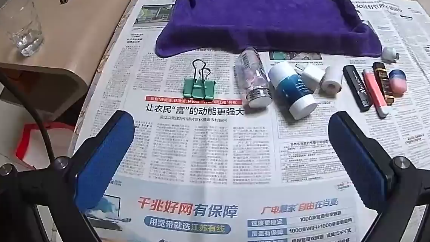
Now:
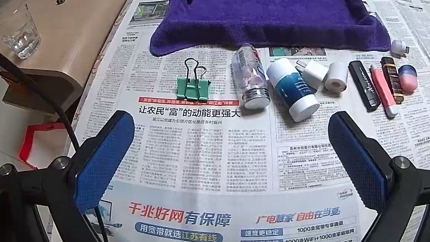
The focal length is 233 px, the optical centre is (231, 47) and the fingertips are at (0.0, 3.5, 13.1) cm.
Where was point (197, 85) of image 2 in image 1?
[203, 85]
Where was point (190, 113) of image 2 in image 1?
[196, 111]
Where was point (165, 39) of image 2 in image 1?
[171, 41]
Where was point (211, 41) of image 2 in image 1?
[215, 44]
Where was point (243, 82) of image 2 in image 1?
[246, 83]
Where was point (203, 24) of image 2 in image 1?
[208, 28]
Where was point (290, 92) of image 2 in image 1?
[290, 92]
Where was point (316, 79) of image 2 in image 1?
[314, 81]
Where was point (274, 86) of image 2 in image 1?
[276, 87]
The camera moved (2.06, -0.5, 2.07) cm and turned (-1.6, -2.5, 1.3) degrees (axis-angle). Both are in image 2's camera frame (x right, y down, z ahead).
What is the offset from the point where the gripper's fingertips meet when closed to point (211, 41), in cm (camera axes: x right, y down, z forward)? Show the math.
Same point in image 1: (215, 44)
Lens distortion: small
Without the rotation = (215, 44) rotated by (1.6, 2.5, -1.3) degrees = (225, 38)
Disparity in x = 225 - 211 = 14 px
Pixels from centre = 225 - 231 = -6 px
Depth = (focal length * move right - pixels from centre * move ahead) / disparity = (233 * 2.06 - (-6) * 2.07) / 14 = (479.98 - (-12.42)) / 14 = 492.4 / 14 = 35.2 cm
Right of the camera = (x - centre x) * depth / focal length = (211 - 231) * 35.2 / 233 = -3.0 cm
Down from the camera = (y - centre y) * depth / focal length = (41 - 47) * 35.2 / 233 = -0.9 cm
From the fingertips = (right, down, depth) - fingertips = (-3.0, -0.9, 35.2) - (0.0, 3.5, 13.1) = (-3.0, -4.4, 22.1) cm
Between the fingers? no
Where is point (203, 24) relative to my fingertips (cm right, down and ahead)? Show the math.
Same point in image 1: (208, 28)
Lens distortion: small
Without the rotation = (208, 28) rotated by (1.6, 2.5, -1.3) degrees = (218, 22)
Disparity in x = 218 - 203 = 15 px
Pixels from centre = 218 - 231 = -13 px
Depth = (focal length * move right - pixels from centre * move ahead) / disparity = (233 * 2.06 - (-13) * 2.07) / 15 = (479.98 - (-26.91)) / 15 = 506.89 / 15 = 33.8 cm
Right of the camera = (x - centre x) * depth / focal length = (203 - 231) * 33.8 / 233 = -4.1 cm
Down from the camera = (y - centre y) * depth / focal length = (24 - 47) * 33.8 / 233 = -3.3 cm
From the fingertips = (right, down, depth) - fingertips = (-4.1, -3.3, 33.8) - (0.0, 3.5, 13.1) = (-4.1, -6.8, 20.7) cm
Between the fingers? no
